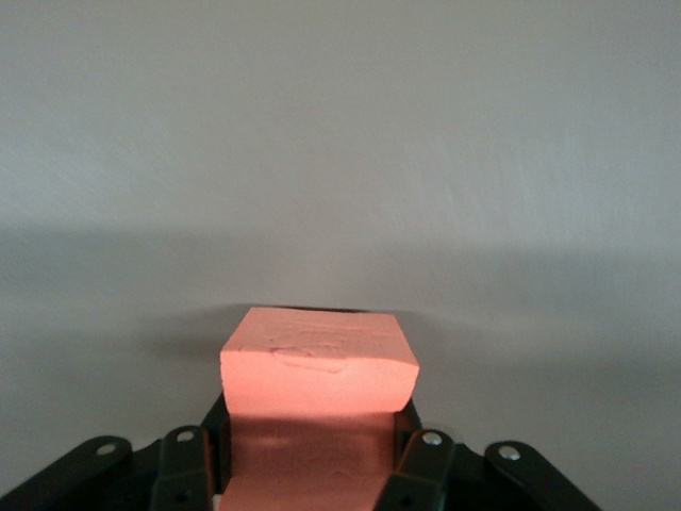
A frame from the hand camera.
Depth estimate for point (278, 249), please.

19.8 centimeters

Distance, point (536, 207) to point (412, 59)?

9.4 centimeters

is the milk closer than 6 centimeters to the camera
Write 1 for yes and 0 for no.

not in view

